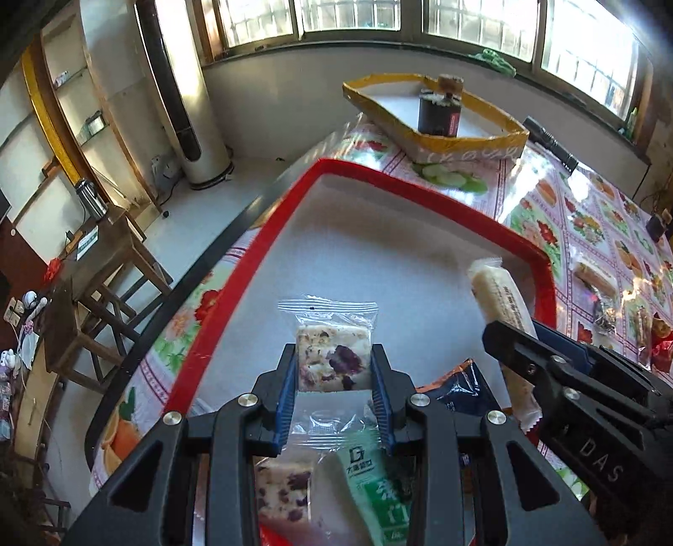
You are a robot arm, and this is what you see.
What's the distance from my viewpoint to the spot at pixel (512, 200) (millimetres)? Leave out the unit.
227
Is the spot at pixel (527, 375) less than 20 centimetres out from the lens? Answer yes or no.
Yes
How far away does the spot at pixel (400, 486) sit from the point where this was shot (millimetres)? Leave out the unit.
100
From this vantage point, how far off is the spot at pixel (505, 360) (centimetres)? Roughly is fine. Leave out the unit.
10
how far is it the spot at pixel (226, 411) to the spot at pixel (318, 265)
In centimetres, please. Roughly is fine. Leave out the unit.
11
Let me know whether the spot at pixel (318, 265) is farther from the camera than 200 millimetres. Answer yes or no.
No
